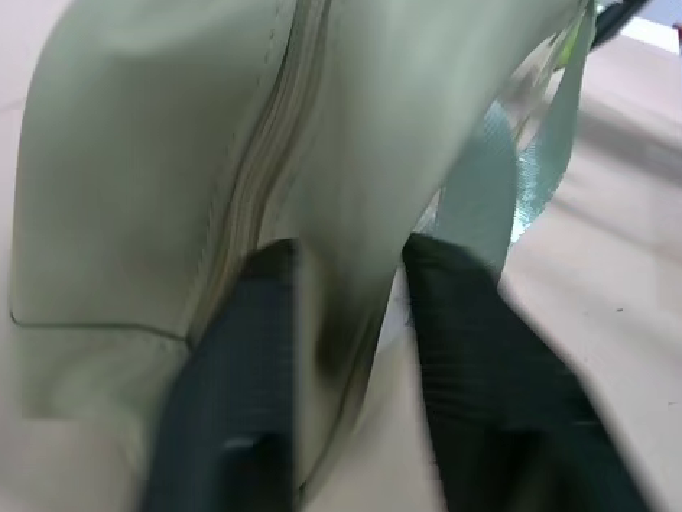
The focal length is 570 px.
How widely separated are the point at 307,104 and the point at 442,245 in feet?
0.110

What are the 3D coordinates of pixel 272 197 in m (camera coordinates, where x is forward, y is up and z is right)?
(0.107, 0.011, -0.013)

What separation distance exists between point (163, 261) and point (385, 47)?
62 mm

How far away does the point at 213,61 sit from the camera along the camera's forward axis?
9.7cm

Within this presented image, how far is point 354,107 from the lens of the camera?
0.295 feet

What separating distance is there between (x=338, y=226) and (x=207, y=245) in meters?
0.035

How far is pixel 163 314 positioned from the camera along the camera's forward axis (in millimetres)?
122

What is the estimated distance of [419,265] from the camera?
85 mm

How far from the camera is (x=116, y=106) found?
98 mm

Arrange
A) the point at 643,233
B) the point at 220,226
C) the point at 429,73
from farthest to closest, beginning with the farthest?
the point at 643,233, the point at 220,226, the point at 429,73

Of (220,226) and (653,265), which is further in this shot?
(653,265)

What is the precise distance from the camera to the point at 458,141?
90 mm

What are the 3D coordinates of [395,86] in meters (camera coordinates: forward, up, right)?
(0.088, 0.027, 0.008)

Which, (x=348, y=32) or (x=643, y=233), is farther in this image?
(x=643, y=233)

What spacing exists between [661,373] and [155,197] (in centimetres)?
25.1

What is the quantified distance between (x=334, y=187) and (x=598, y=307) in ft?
0.786

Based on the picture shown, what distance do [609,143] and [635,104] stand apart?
95mm

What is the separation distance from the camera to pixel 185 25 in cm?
9.6

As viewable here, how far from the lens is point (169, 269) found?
11.7 cm

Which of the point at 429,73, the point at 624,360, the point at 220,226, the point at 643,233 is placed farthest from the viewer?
the point at 643,233

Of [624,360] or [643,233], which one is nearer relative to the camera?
[624,360]

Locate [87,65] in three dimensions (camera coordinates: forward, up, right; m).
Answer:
(0.096, 0.034, -0.045)

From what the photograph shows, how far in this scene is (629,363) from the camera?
0.881ft
